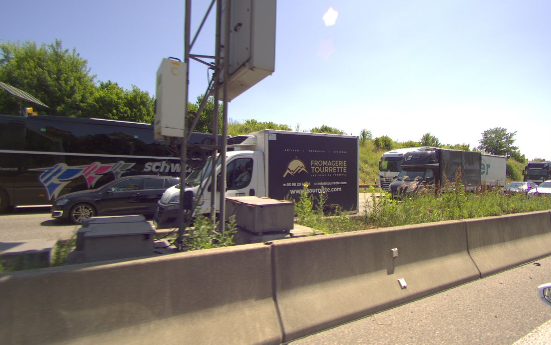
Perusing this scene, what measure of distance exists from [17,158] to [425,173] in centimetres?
2020

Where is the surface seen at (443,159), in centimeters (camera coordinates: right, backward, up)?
(1039, -1767, 89)

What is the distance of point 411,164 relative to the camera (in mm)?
17916

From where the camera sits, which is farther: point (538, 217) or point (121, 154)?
point (121, 154)

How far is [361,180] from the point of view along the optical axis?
27.6 feet

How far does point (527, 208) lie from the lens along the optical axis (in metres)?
6.26

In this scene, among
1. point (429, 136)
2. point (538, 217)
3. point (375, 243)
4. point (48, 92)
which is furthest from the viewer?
point (429, 136)

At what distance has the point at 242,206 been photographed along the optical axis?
3.04 m

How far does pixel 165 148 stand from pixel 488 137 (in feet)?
275

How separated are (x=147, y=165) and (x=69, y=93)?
54.6 feet

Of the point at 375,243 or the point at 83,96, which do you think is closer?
the point at 375,243

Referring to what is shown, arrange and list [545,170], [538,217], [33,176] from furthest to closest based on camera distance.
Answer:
[545,170], [33,176], [538,217]

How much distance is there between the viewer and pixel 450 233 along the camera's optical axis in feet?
14.0

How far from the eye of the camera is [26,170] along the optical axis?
10465 mm

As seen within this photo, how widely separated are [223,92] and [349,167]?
5.59 metres

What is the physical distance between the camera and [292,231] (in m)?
3.31

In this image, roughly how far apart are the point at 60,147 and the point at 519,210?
47.5ft

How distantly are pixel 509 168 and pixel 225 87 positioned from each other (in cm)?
6885

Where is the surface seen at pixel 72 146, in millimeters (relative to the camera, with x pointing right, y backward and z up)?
(-8097, -11139, 1049)

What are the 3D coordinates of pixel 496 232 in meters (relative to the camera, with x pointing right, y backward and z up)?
(3.87, -4.99, -0.98)

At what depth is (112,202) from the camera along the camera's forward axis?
8.94 m

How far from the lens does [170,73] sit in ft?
9.54

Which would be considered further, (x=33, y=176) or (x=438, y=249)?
(x=33, y=176)
